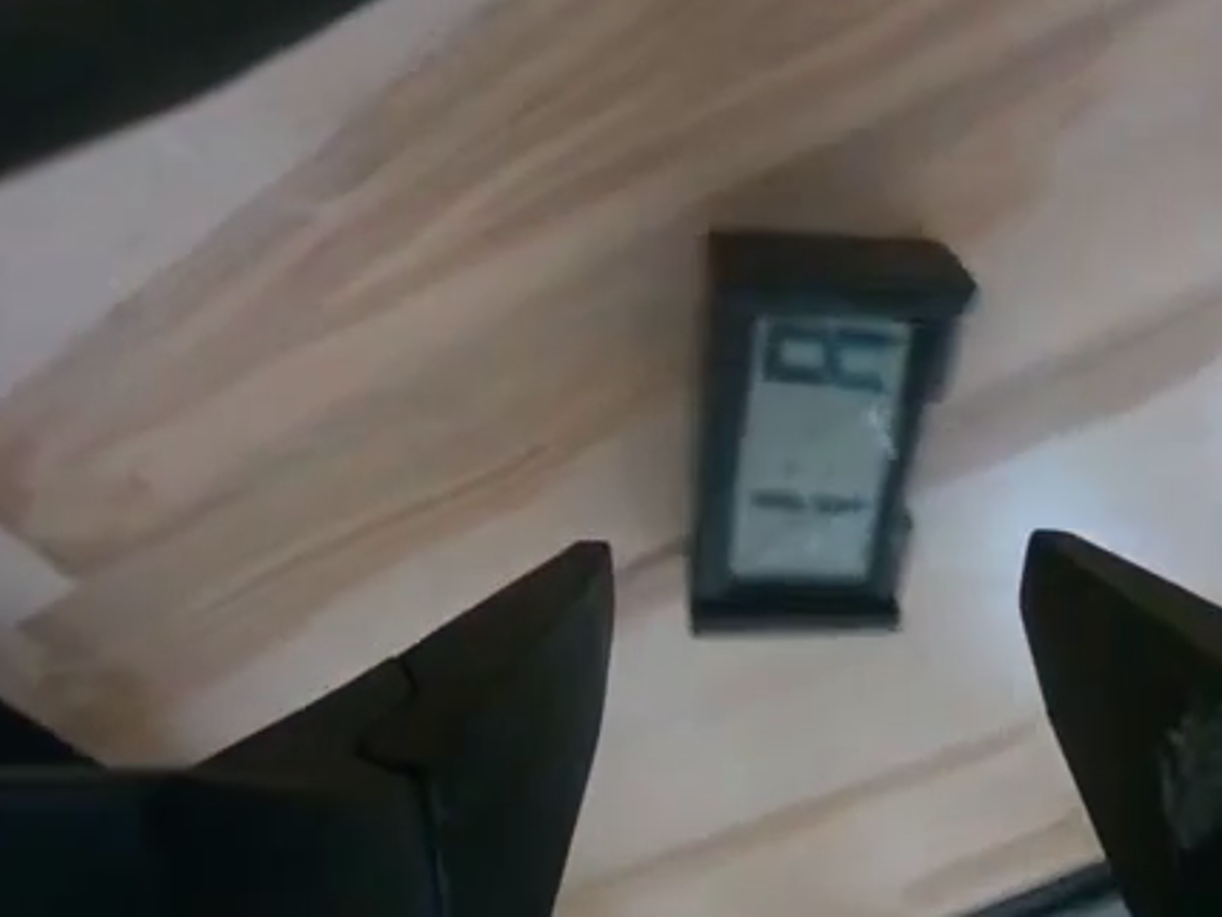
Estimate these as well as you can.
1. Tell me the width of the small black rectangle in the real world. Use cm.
Approx. 3.1 centimetres
